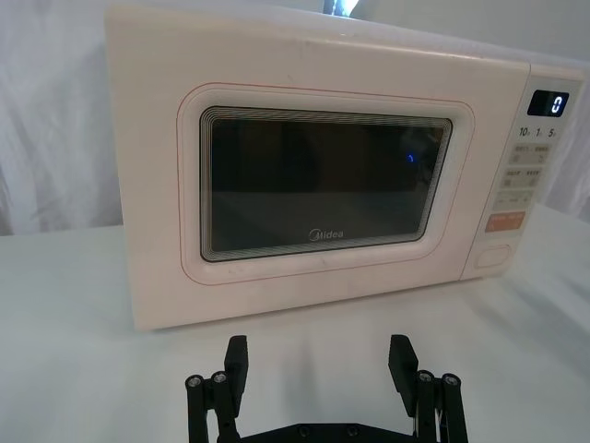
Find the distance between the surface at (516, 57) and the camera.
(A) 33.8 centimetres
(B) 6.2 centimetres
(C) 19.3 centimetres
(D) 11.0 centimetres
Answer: (A)
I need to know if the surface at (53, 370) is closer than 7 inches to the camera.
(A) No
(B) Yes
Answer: (A)
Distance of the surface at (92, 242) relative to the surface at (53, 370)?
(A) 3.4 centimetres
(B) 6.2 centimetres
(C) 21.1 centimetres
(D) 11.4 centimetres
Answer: (C)
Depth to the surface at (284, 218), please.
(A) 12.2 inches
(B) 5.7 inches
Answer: (A)
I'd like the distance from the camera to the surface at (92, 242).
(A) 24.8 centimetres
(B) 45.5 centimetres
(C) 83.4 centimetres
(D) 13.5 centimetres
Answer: (B)
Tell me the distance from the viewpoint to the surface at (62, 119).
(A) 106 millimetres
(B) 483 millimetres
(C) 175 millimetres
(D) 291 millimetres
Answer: (B)
